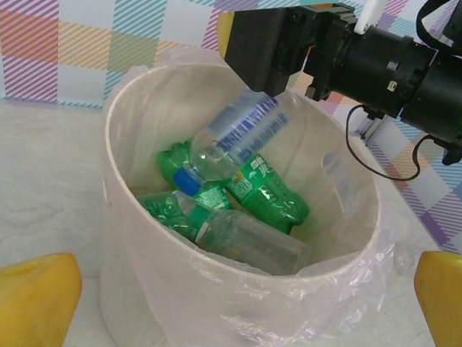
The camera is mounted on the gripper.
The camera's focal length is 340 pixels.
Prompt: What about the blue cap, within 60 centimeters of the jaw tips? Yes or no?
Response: Yes.

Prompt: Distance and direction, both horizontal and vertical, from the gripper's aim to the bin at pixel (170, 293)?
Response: 4.8 centimeters left / 10.8 centimeters down.

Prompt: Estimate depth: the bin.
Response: 21.5 centimeters.

